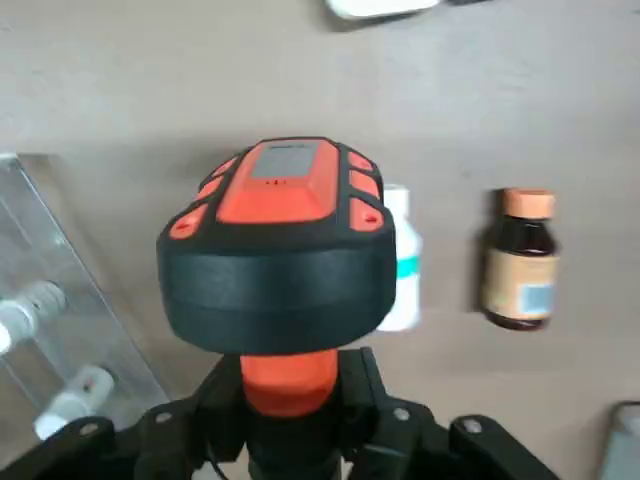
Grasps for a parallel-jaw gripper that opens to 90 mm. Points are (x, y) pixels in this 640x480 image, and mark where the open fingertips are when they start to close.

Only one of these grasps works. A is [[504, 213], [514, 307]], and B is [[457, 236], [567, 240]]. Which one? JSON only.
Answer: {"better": "B", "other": "too_narrow"}

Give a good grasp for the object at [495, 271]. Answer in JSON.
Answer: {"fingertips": [[457, 265], [562, 259]]}

